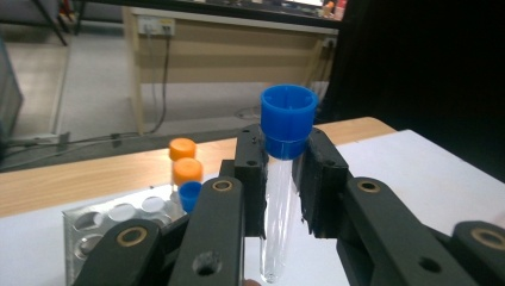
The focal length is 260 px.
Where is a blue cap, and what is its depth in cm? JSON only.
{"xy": [288, 119], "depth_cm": 8.3}
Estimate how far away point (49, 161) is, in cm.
129.2
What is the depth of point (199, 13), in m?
1.268
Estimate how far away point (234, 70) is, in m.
1.612
